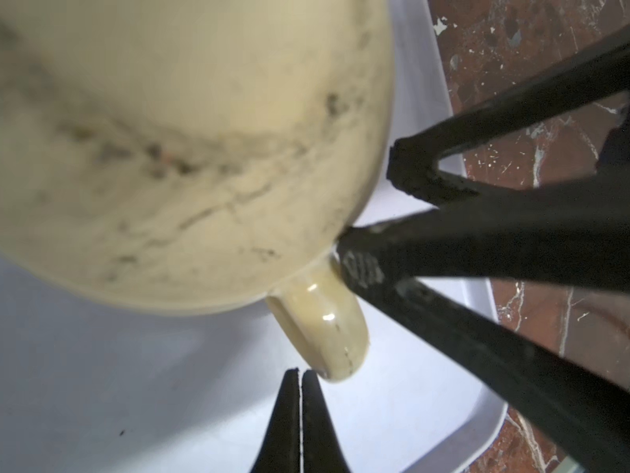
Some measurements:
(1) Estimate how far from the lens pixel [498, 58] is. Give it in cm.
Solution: 20
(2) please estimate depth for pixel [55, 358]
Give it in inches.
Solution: 4
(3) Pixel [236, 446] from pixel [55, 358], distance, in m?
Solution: 0.08
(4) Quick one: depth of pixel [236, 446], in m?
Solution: 0.12
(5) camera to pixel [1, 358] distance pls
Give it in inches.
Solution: 3
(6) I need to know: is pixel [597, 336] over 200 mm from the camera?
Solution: yes
